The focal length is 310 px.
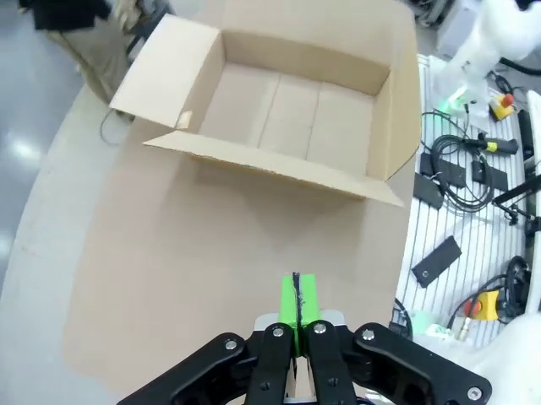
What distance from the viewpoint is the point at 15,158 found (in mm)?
1491

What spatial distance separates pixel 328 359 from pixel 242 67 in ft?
2.186

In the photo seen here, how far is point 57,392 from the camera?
1146mm

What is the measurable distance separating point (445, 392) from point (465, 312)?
761mm

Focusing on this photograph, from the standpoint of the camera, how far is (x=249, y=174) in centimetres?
57.4

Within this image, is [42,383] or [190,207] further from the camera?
[42,383]

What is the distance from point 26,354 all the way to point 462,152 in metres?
2.231

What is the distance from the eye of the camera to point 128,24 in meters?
1.253

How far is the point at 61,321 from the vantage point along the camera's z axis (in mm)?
1266

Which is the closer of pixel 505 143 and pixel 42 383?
pixel 505 143

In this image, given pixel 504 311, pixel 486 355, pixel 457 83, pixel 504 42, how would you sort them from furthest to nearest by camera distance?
pixel 457 83
pixel 504 311
pixel 504 42
pixel 486 355

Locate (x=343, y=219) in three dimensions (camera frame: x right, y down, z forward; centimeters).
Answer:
(14.0, 2.7, 55.9)

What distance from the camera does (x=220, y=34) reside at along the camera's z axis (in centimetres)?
54.3

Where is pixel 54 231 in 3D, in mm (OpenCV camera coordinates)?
(-1172, 145, 1390)

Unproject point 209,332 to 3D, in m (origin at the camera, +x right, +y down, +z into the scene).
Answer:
(-0.103, 0.223, 0.497)

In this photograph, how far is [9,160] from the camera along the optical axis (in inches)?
58.43

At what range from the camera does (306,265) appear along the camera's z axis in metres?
0.534

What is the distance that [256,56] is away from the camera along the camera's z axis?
60.3cm

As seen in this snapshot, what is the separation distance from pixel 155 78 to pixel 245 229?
0.315 metres

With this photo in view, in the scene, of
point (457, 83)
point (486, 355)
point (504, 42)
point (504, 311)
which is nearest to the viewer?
point (486, 355)

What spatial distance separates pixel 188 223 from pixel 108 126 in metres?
1.373

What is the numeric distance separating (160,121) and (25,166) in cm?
168.4

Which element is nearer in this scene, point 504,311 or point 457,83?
point 504,311
